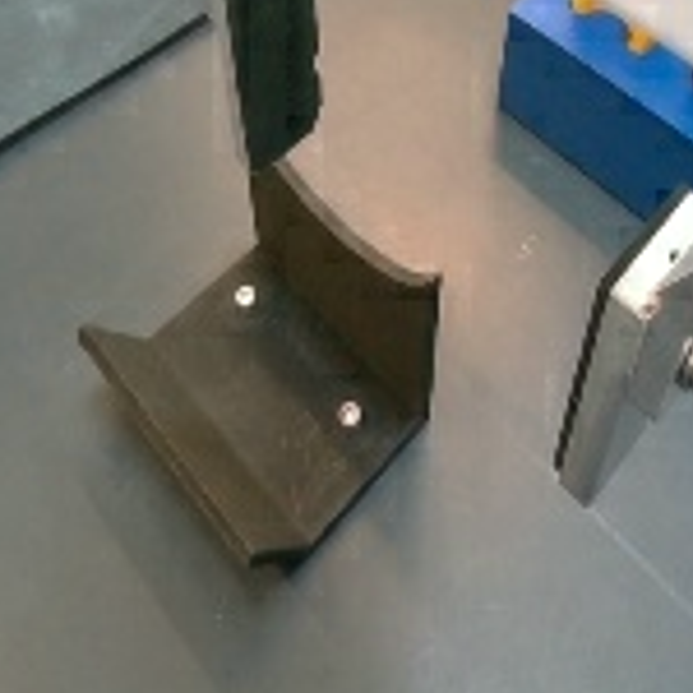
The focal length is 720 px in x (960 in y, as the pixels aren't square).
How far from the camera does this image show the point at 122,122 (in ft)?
1.475

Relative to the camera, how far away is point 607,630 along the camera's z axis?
0.945 feet

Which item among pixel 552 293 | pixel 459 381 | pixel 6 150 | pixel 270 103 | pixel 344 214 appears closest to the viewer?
pixel 270 103

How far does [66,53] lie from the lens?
451 millimetres

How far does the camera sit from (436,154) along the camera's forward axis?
0.430 meters

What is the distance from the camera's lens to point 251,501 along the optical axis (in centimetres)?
30.1

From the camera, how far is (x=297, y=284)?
0.371 metres

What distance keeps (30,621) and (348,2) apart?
1.177ft

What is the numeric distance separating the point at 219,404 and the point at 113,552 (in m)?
0.068

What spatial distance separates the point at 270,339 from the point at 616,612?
7.29 inches

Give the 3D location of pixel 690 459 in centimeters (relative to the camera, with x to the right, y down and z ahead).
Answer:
(16.1, 3.9, 32.6)

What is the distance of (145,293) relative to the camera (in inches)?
15.09

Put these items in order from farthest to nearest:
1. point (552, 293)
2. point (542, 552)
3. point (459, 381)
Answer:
1. point (552, 293)
2. point (459, 381)
3. point (542, 552)

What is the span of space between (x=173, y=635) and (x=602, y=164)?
295 mm

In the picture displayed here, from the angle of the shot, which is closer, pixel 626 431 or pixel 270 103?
pixel 626 431

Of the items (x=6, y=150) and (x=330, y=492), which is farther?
(x=6, y=150)

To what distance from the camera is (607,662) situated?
28.2cm

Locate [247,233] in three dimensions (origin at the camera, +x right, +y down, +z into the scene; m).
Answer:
(-0.054, -0.046, 0.403)

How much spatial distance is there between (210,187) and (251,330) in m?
0.092

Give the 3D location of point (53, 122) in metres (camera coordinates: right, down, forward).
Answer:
(-0.176, -0.101, 0.451)

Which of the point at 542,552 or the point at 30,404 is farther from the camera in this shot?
the point at 30,404

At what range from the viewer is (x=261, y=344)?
0.357 meters

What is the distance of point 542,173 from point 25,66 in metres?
0.307
